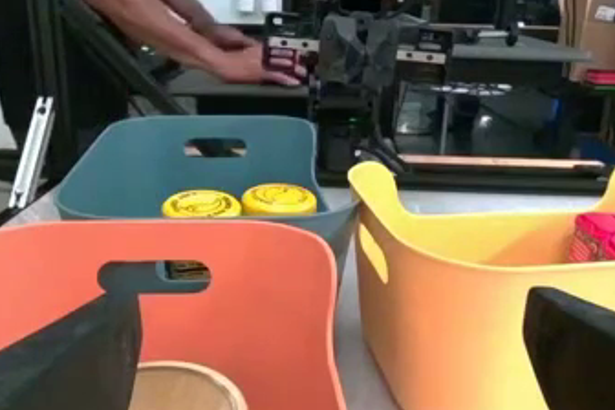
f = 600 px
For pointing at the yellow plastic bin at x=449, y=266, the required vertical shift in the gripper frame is down.
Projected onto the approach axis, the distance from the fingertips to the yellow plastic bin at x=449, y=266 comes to 6.0 inches.
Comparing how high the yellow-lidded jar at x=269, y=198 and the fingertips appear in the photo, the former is higher.
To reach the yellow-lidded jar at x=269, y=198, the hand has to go left.
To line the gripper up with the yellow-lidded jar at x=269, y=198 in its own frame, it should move 0.7 inches to the left and 2.9 inches down.
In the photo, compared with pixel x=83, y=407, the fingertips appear higher.
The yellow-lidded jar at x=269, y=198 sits 15.3 inches from the camera.
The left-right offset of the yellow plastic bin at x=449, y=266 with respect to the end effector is 2.7 inches to the right.
